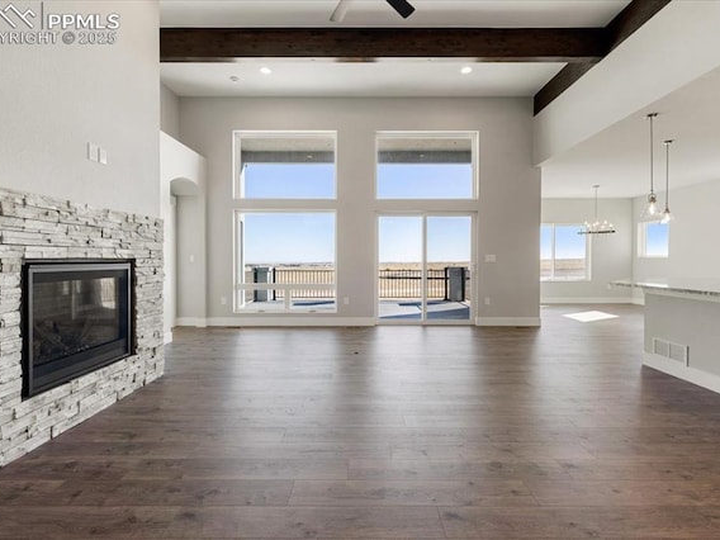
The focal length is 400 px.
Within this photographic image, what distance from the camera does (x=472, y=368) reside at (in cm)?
411

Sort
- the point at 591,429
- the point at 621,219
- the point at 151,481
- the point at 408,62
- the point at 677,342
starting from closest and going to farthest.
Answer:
the point at 151,481, the point at 591,429, the point at 677,342, the point at 408,62, the point at 621,219

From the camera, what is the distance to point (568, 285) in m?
10.2

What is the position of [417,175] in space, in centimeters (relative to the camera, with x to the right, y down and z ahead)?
(102, -165, 700)

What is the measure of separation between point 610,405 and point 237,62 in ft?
18.3

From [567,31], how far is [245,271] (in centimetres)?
581

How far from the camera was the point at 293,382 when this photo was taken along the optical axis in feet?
12.0

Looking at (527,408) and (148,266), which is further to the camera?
(148,266)

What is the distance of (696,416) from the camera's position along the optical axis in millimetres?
2810

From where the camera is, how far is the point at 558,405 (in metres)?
3.05

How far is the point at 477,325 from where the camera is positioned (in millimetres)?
6800

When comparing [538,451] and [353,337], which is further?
[353,337]

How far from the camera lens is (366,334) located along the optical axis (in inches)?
239

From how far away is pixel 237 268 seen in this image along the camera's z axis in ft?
22.9

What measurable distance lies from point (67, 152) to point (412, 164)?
17.2ft

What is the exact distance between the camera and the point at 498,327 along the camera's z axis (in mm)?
6623

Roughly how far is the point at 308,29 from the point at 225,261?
3.79 metres

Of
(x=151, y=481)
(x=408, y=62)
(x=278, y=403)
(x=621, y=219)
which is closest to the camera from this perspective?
(x=151, y=481)

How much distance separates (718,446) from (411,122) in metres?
5.81

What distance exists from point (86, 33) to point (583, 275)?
11.0m

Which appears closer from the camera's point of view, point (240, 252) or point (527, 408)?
point (527, 408)

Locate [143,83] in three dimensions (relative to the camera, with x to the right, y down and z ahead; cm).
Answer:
(-196, -170, 366)

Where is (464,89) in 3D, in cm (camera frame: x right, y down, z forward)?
(169, -290, 641)
